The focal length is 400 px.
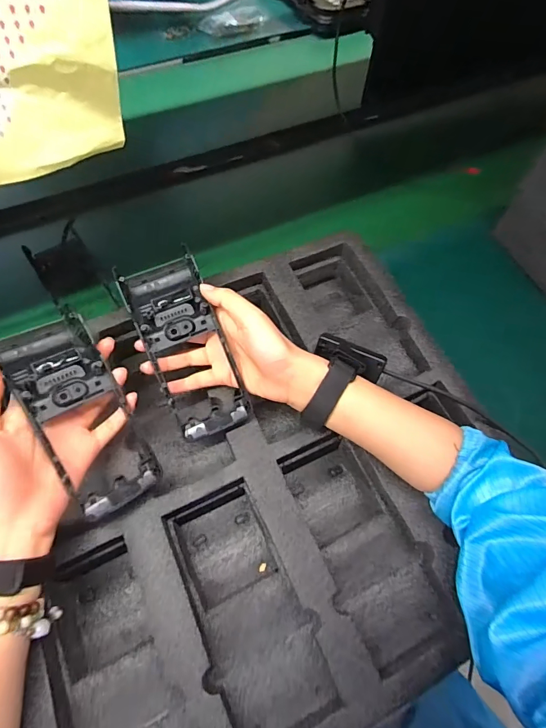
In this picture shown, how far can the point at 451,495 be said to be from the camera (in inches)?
13.17

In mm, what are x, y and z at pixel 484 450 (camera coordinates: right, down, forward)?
(179, 74, 338)

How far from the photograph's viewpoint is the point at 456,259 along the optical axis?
2.118ft

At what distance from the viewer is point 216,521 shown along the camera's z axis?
0.418 m

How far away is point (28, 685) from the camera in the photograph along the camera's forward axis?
0.984 ft

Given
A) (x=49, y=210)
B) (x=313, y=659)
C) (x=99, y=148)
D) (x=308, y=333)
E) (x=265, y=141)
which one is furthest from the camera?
(x=265, y=141)

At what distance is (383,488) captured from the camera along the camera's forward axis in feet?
1.252

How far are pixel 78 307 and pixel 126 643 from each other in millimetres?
396

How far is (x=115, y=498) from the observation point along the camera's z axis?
0.335 meters

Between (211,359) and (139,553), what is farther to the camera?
(211,359)

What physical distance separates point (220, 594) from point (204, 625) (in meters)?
0.049

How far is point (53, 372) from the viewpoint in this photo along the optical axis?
337mm

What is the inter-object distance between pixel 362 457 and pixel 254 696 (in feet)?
0.716

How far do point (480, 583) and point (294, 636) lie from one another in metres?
0.160

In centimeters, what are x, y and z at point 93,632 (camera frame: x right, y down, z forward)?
(-16.7, 25.1, 37.4)

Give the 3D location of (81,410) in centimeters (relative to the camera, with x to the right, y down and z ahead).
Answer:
(-16.6, 4.1, 34.6)

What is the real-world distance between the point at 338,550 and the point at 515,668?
0.152 metres

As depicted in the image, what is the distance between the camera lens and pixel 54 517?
1.000 feet

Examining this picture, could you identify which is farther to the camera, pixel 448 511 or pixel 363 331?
pixel 363 331

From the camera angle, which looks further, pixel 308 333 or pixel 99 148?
pixel 308 333

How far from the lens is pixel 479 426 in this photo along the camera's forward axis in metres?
0.406

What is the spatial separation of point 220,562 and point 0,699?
0.619 ft

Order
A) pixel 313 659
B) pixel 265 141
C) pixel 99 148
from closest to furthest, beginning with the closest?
pixel 99 148, pixel 313 659, pixel 265 141
